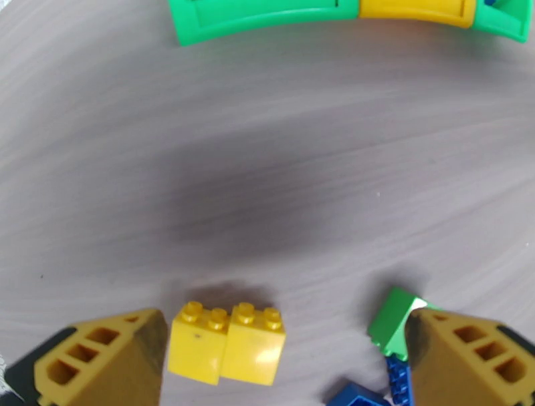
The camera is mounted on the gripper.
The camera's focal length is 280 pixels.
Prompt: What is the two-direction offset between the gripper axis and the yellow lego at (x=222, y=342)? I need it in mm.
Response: Aligning the claw with the yellow lego at (x=222, y=342) in the end effector's frame takes 34 mm left and 50 mm down.

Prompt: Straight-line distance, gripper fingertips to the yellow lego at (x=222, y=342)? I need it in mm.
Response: The fingertips are 66 mm from the yellow lego at (x=222, y=342).

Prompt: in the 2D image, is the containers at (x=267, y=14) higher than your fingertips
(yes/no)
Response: Yes.

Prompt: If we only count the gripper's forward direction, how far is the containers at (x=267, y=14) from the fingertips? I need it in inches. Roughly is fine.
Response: 5 in along the approach axis.

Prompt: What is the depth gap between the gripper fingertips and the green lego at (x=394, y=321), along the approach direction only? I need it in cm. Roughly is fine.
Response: 4 cm ahead.

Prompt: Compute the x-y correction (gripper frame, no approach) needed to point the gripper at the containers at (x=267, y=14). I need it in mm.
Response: To line the gripper up with the containers at (x=267, y=14) in its own frame, it should move 9 mm left and 116 mm up.

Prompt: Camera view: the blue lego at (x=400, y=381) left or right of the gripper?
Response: Should be right.

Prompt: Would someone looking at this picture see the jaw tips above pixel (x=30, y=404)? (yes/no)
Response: Yes.

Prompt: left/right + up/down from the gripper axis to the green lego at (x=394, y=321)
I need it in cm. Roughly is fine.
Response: The sideways and vertical offset from the gripper's axis to the green lego at (x=394, y=321) is 7 cm right and 6 cm down.

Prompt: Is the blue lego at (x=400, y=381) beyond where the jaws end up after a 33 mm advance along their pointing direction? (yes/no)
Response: no

